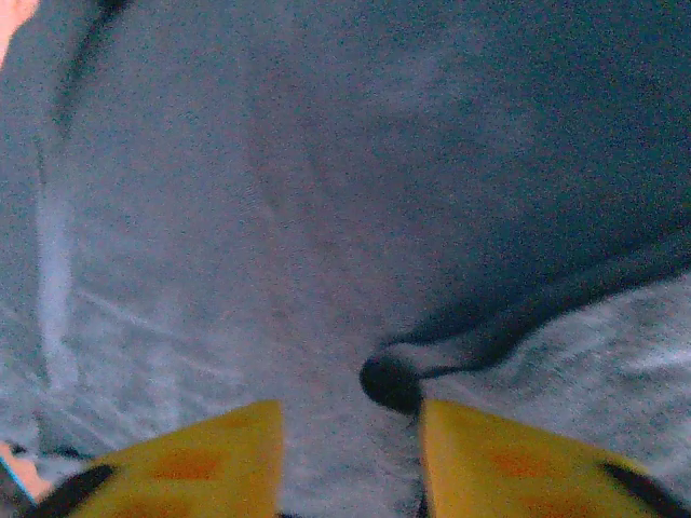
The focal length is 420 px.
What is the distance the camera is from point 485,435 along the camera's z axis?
72 millimetres

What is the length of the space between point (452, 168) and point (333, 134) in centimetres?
3.1

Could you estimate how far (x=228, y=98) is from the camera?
0.372 ft

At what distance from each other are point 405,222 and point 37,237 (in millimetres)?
200

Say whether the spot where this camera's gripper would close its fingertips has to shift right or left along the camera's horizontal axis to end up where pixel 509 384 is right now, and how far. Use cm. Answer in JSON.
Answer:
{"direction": "right", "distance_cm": 4.0}

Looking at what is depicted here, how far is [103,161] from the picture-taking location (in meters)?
0.154

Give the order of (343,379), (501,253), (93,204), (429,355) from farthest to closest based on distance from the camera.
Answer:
1. (93,204)
2. (343,379)
3. (429,355)
4. (501,253)

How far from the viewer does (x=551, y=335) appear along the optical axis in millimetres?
97

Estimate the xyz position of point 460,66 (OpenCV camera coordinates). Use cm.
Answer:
(2.2, -3.9, 8.2)

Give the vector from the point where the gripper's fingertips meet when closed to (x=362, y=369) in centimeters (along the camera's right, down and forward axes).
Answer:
(0.3, -0.1, 4.0)

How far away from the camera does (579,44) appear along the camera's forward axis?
0.235 ft

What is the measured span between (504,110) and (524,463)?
6.5cm

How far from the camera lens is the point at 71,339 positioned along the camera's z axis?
0.802ft

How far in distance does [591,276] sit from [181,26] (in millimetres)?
117

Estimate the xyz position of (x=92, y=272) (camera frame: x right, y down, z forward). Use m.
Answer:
(-0.119, 0.004, 0.196)

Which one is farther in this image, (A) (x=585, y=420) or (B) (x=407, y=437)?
(B) (x=407, y=437)

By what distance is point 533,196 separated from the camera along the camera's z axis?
86 mm

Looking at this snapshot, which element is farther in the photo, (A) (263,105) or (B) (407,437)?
(B) (407,437)

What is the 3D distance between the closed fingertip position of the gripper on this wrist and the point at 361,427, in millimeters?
58

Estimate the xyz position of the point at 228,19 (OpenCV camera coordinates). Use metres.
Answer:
(-0.029, -0.060, 0.103)

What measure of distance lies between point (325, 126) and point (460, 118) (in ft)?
0.108

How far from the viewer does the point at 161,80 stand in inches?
4.83

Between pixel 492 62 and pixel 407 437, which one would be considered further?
pixel 407 437

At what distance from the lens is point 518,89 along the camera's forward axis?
0.079m

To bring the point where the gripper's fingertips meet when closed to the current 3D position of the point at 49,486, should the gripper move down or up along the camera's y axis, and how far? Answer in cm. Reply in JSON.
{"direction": "down", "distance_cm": 20.9}

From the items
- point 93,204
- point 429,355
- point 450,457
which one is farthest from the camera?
point 93,204

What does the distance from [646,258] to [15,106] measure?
0.218 m
